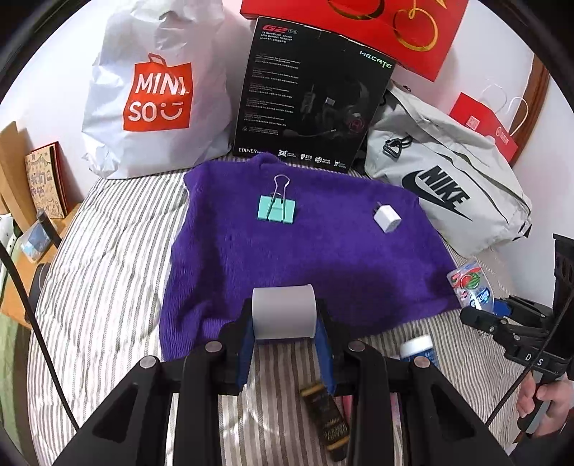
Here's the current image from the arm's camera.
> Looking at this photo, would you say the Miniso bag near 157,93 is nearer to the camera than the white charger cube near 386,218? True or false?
true
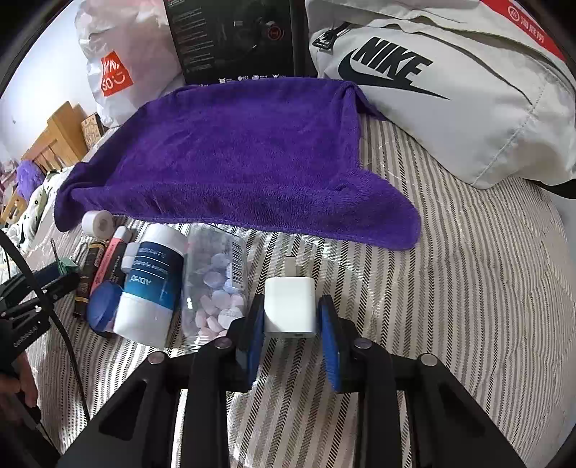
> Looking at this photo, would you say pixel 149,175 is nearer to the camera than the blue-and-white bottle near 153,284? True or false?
false
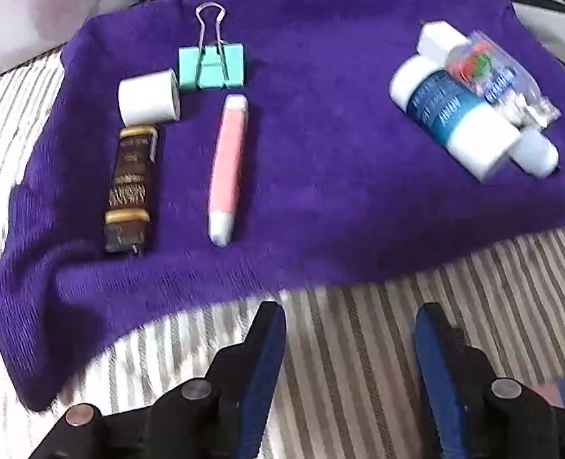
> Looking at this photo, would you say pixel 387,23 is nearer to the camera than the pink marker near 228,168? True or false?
false
